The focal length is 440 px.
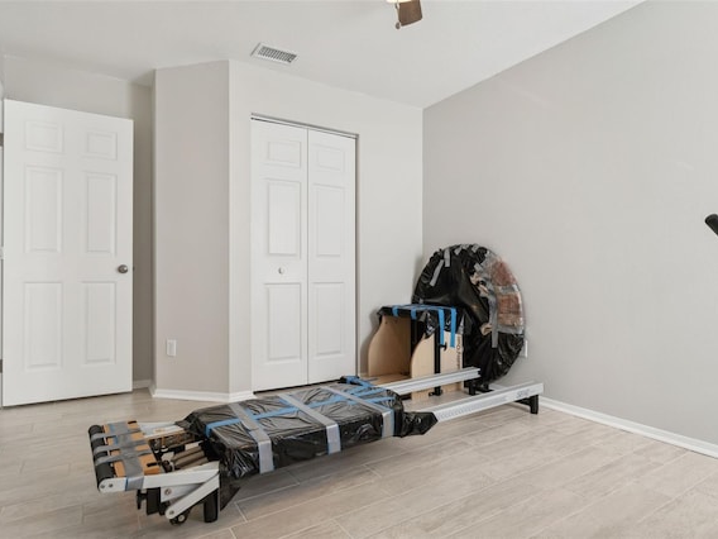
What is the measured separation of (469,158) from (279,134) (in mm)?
1612

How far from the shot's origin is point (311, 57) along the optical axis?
326cm

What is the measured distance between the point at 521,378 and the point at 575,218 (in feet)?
4.11

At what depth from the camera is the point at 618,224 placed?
272cm

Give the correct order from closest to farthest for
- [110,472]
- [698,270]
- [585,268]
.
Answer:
1. [110,472]
2. [698,270]
3. [585,268]

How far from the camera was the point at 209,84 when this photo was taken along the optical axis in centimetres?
333

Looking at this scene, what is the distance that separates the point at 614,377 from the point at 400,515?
1.78 meters

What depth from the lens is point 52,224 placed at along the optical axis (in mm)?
3212

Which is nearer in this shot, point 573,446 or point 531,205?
point 573,446

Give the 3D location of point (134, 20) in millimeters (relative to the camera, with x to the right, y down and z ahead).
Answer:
(-1410, -1561, 2764)

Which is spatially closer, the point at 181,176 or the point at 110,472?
the point at 110,472

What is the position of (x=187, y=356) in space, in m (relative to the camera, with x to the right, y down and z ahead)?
(-1.30, 0.66, 3.34)

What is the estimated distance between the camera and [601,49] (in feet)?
9.23

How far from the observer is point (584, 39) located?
9.51ft

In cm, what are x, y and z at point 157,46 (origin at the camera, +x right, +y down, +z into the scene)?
(-140, -155, 306)

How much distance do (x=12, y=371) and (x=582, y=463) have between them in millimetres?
3662

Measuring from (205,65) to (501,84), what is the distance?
229cm

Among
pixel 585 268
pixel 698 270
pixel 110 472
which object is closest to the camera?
pixel 110 472

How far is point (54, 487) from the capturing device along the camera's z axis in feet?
6.36

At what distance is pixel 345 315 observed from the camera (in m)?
3.93

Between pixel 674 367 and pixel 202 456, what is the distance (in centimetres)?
252

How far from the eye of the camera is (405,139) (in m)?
4.20

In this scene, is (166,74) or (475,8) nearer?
(475,8)
